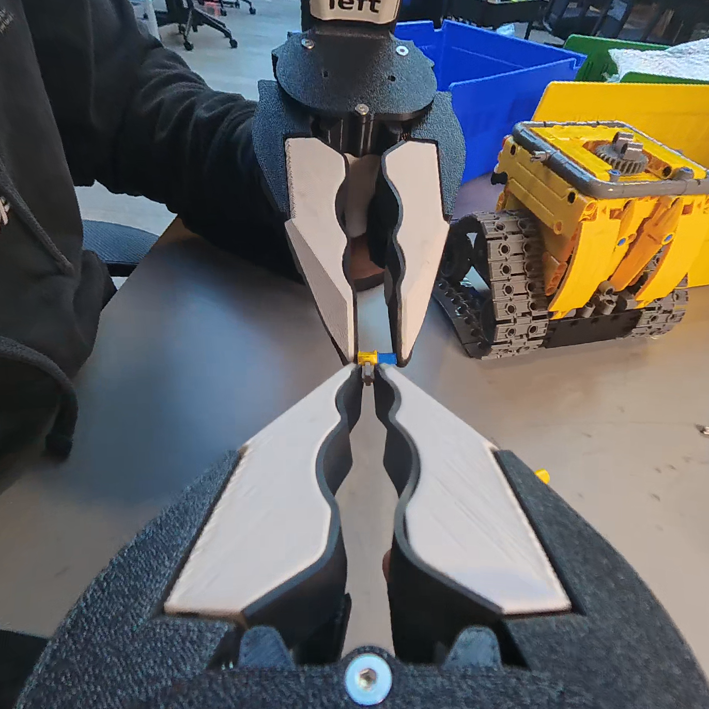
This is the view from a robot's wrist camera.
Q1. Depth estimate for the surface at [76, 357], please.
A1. Estimated at 24.7 cm.

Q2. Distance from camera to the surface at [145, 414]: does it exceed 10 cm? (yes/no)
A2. yes

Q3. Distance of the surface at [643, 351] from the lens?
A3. 30.1 cm from the camera.

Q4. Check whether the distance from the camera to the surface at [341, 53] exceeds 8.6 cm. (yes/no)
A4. yes

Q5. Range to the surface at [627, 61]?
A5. It's 57.7 cm away.

